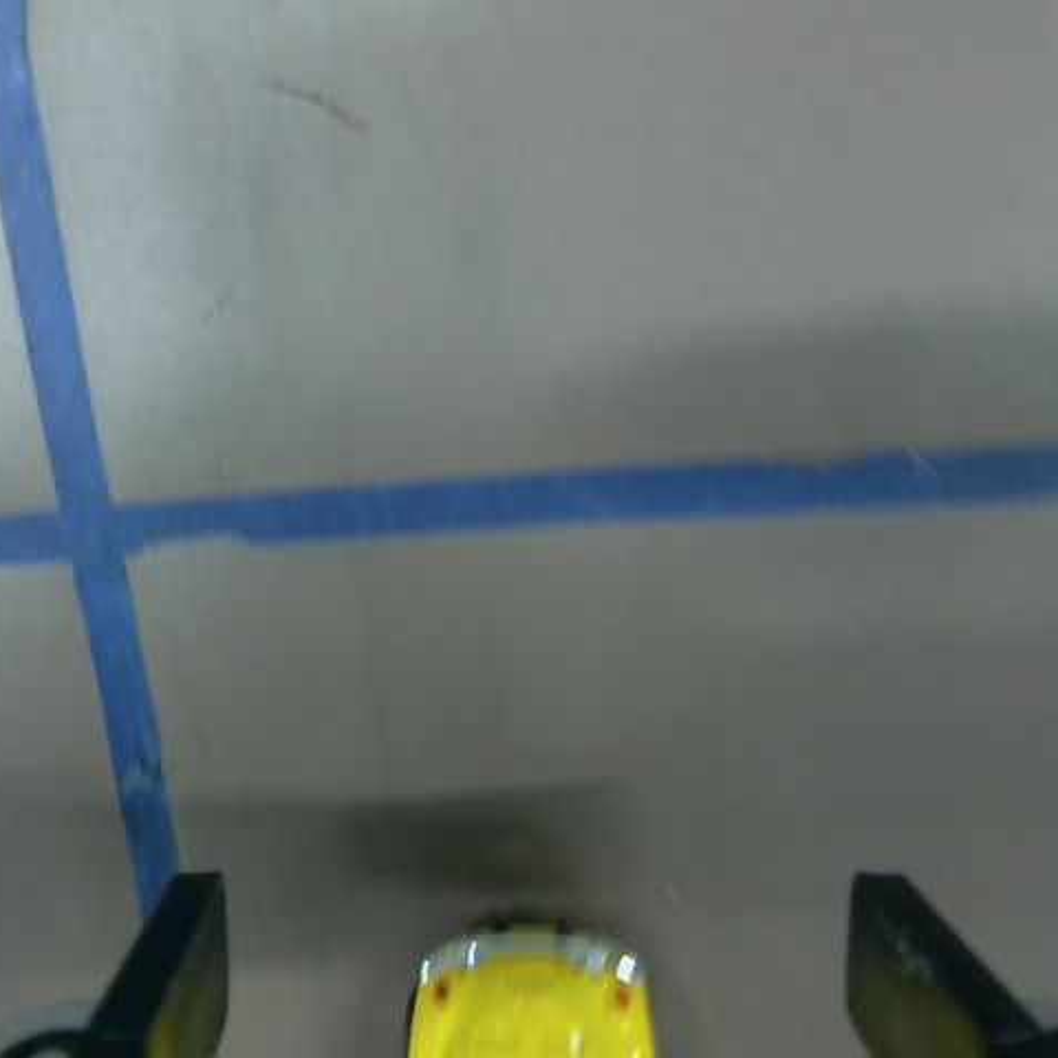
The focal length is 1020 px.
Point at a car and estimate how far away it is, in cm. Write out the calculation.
Pixel: (519, 990)
Endpoints: (415, 989), (646, 989)
Span in the image = 646 - 415 = 231 px
Actual span: about 4.3 cm
Distance = focal length * actual span / span in the image = 1020 * 4.3 / 231 = 19.0 cm
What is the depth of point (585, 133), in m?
0.17
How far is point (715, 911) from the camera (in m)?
0.21
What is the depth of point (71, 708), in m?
0.21
